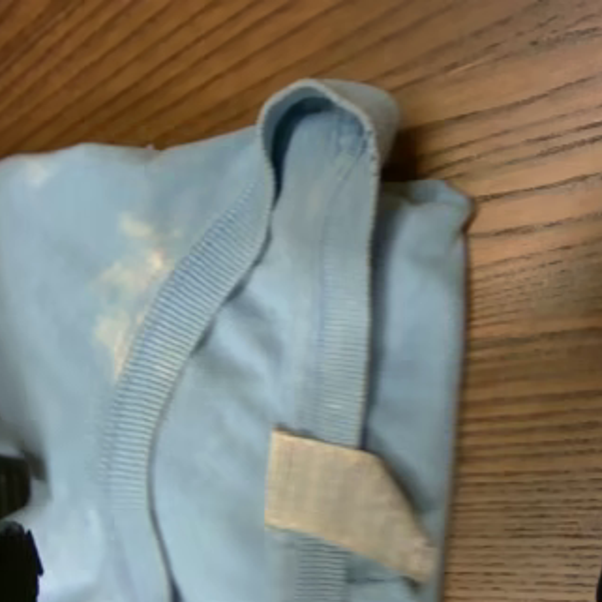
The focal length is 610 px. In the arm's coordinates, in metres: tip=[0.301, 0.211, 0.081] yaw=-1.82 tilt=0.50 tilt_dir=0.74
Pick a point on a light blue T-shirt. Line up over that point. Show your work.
Light blue T-shirt: pixel (205, 287)
Where the gripper would land: (443, 417)
Gap right in the image ≈ -0.062 m
Gap up in the image ≈ 0.036 m
Image right, in the arm's axes = (cos(yaw), sin(yaw)) = (cos(-1.82), sin(-1.82)) = (-0.247, -0.969)
Image up, in the arm's axes = (-sin(yaw), cos(yaw)) = (0.969, -0.247)
Move = gap right * image right + gap up * image up = -0.062 * (-0.247, -0.969) + 0.036 * (0.969, -0.247) = (0.050, 0.051) m
Goal = tip + move = (0.301, 0.211) + (0.050, 0.051) = (0.351, 0.262) m
Distance to move = sqrt(0.050^2 + 0.051^2) = 0.071 m
Already lined up (within 0.02 m)? 0.071 >= 0.02, so no
